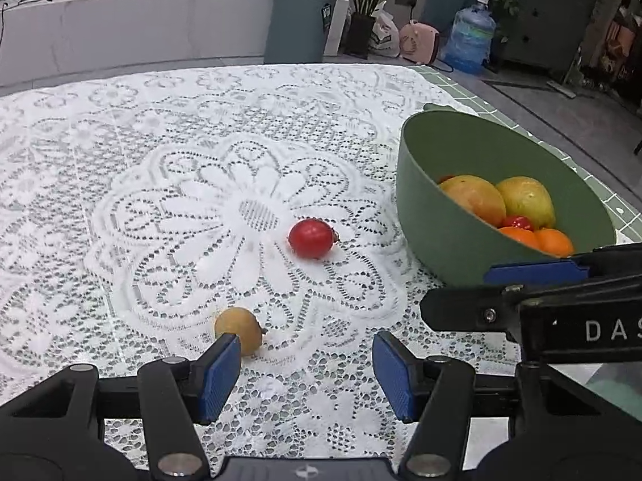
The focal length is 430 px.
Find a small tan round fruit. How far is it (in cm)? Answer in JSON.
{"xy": [239, 321], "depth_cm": 22.8}
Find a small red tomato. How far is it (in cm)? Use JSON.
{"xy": [311, 237], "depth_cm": 29.4}
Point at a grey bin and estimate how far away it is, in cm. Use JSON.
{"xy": [305, 4], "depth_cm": 147.7}
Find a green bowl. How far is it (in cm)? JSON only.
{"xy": [444, 142], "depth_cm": 37.4}
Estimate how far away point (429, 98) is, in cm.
61.9
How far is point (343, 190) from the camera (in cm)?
37.9
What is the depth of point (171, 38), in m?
1.53
